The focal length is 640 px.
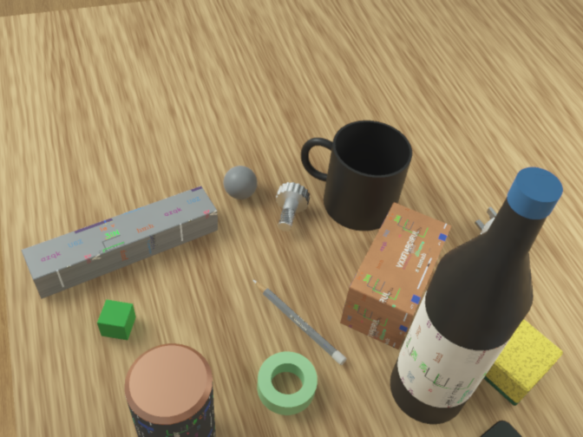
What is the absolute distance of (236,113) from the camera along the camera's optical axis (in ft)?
2.842

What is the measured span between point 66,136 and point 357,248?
391 mm

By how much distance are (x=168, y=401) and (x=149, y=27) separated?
2.154 feet

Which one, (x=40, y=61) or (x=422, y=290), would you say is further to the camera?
(x=40, y=61)

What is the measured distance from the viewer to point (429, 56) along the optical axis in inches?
38.49

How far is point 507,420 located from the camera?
24.38 inches

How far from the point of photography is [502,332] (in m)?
0.475

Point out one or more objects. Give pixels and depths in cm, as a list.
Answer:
- bolt (291, 203): 73.8 cm
- mug (366, 155): 77.8 cm
- ball (240, 182): 74.2 cm
- bottle (473, 305): 46.3 cm

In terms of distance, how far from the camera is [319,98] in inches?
35.35

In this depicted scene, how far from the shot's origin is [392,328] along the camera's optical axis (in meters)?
0.635

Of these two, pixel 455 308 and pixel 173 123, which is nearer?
pixel 455 308

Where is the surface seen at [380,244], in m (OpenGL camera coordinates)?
(0.091, -0.026, -0.655)

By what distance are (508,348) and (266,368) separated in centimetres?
23.8

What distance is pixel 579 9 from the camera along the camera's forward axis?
1.094 metres

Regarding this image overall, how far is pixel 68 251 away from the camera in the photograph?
0.664m

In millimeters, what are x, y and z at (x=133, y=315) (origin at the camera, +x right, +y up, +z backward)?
(-158, -97, -649)

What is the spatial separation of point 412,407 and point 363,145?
1.025 ft

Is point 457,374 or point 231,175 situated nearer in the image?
point 457,374
